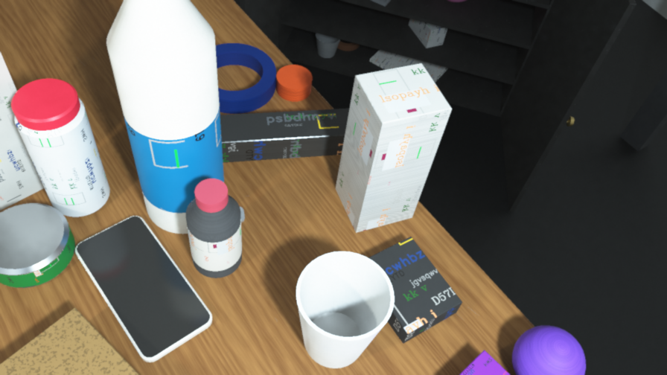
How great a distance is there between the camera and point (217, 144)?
0.597 m

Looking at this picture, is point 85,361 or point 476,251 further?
point 476,251

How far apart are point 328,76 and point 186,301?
1.633 m

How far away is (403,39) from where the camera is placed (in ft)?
6.786

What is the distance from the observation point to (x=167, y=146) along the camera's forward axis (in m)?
0.550

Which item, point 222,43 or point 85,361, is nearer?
point 85,361

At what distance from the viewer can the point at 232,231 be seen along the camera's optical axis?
584mm

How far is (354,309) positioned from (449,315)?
0.104 metres

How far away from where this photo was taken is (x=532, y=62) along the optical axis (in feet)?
6.074

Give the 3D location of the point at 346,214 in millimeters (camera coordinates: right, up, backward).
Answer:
(15, -32, -704)

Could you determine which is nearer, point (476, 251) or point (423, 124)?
point (423, 124)

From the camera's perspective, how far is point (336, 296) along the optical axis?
23.79 inches

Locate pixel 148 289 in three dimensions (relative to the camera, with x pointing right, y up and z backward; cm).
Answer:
(-18.7, -10.3, -61.3)

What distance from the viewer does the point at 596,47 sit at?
140.1cm

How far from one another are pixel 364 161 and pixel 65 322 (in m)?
0.318

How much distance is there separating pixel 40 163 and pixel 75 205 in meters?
0.070

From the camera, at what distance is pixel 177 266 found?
634 millimetres
